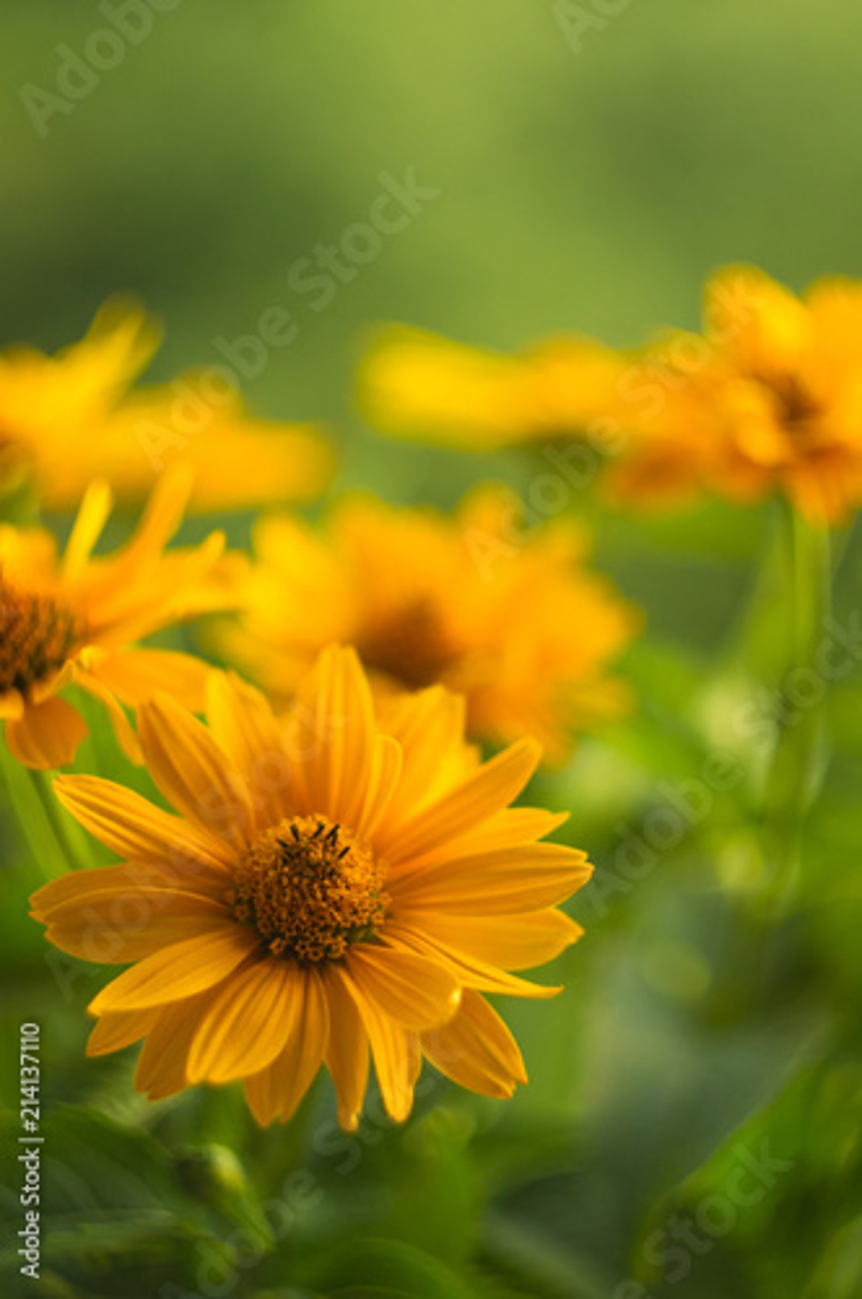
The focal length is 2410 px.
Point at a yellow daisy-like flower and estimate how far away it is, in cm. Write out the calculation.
Position in the image: (315, 897)
Edge pixels: (35, 902), (585, 876)
Size in pixels = sqrt((585 - 35)^2 + (902 - 876)^2) = 551 px
Actual size ≈ 6.2 cm
Depth = focal length * actual size / size in pixels = 2410 * 6.2 / 551 = 27.1 cm
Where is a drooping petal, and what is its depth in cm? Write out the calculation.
Position in the image: (494, 882)
Edge pixels: (390, 892), (590, 869)
Size in pixels = sqrt((590 - 390)^2 + (892 - 869)^2) = 201 px
Actual size ≈ 2.3 cm
Depth = focal length * actual size / size in pixels = 2410 * 2.3 / 201 = 27.6 cm
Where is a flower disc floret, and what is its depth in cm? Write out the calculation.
Position in the image: (310, 889)
Edge pixels: (240, 866), (385, 915)
Size in pixels = sqrt((385 - 240)^2 + (915 - 866)^2) = 153 px
Actual size ≈ 1.8 cm
Depth = focal length * actual size / size in pixels = 2410 * 1.8 / 153 = 28.4 cm
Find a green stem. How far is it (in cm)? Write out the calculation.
Position in the image: (798, 705)
Edge pixels: (782, 902), (808, 523)
Size in pixels = sqrt((808 - 782)^2 + (902 - 523)^2) = 380 px
Actual size ≈ 5.8 cm
Depth = focal length * actual size / size in pixels = 2410 * 5.8 / 380 = 36.8 cm
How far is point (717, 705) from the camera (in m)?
0.438
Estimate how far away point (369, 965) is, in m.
0.270
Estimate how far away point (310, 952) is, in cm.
27.5
